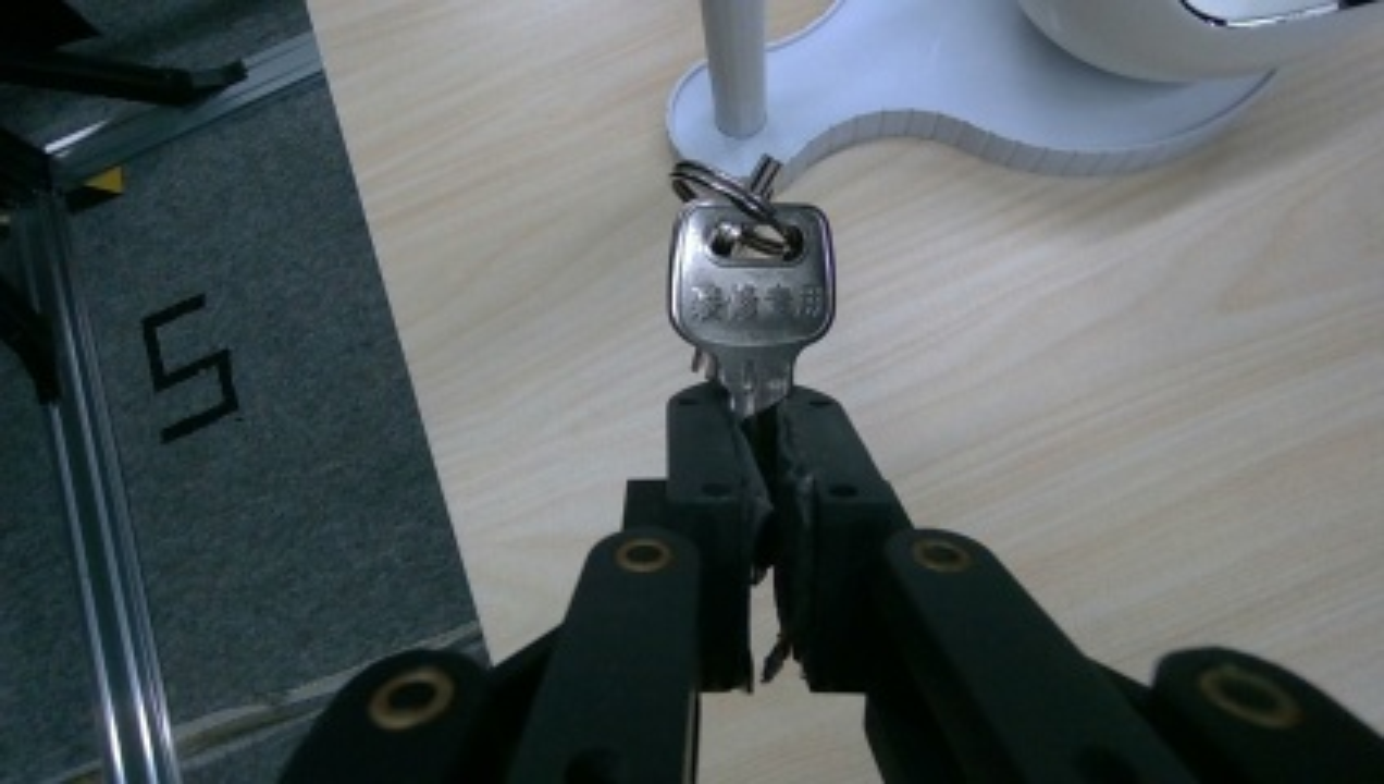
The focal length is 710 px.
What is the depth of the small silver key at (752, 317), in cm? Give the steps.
Actual span ≈ 3.3 cm
Edges: (752, 220), (752, 413)
Apparent span = 413 − 220 = 193 px
Distance from the camera = focal length × actual span / apparent span = 710 × 3.3 / 193 = 12.1 cm
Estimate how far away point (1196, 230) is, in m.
0.262
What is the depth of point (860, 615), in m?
0.079
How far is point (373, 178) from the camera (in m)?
0.302
